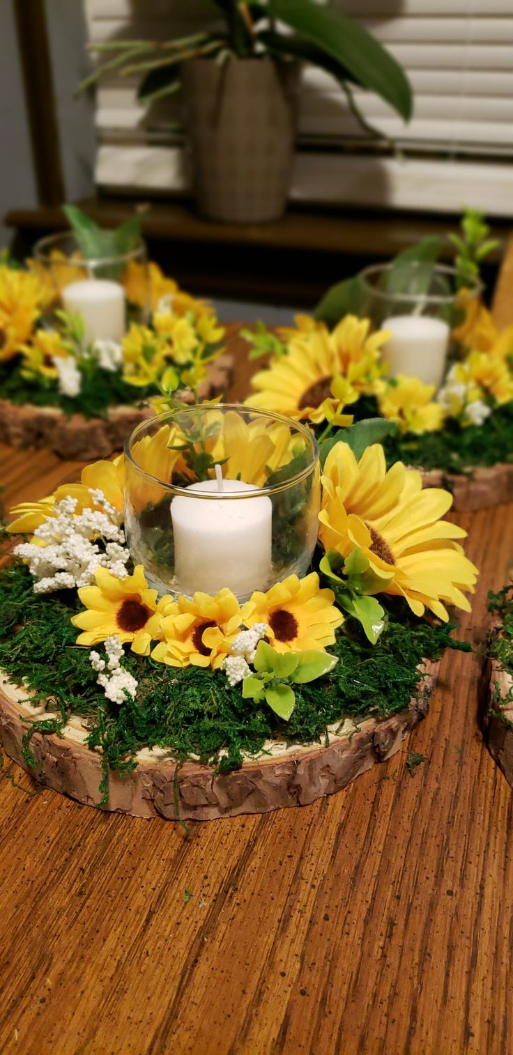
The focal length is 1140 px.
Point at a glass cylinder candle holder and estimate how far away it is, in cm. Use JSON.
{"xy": [221, 499], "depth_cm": 48.7}
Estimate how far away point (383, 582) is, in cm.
51.2
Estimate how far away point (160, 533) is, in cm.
53.7
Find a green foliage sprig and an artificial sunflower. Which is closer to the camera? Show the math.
Green foliage sprig: pixel (283, 676), depth ~ 48.8 cm
Artificial sunflower: pixel (395, 529), depth ~ 54.0 cm
Compare the depths: 48.8 < 54.0
Closer: green foliage sprig
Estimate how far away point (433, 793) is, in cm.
50.5
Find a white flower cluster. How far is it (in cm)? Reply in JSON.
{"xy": [75, 545], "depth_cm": 52.1}
